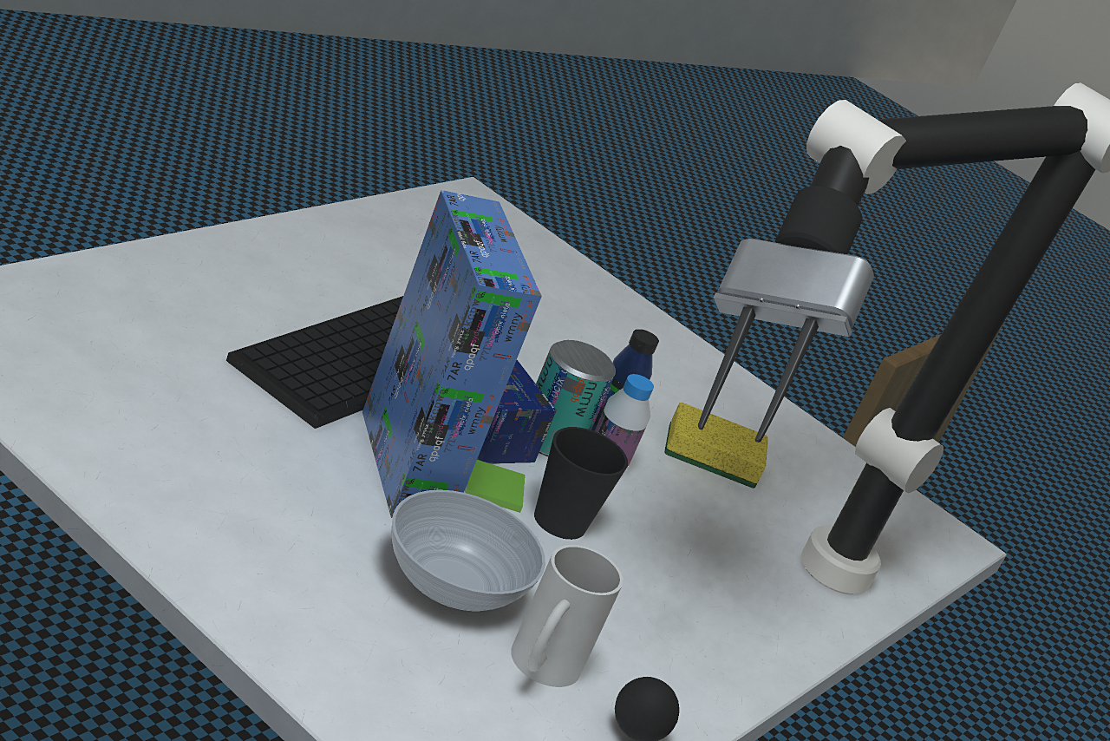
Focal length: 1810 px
What's the span of the mug at (x=566, y=615) along its longest direction?
[A] 0.50 m
[B] 0.99 m
[C] 0.13 m
[D] 0.25 m
C
How far away from the viewer does the bowl sit?
[A] 0.82 m
[B] 1.19 m
[C] 1.72 m
C
I'm trying to figure out if the sponge at (x=716, y=446) or the box at (x=449, y=349) is closer to the camera. Which?
[A] the box
[B] the sponge
A
Guess the length of the sponge at (x=716, y=446).
[A] 0.12 m
[B] 0.32 m
[C] 0.23 m
[D] 0.16 m
A
Width of the mug at (x=566, y=615) greater than 0.11 m?
[A] Yes
[B] No
B
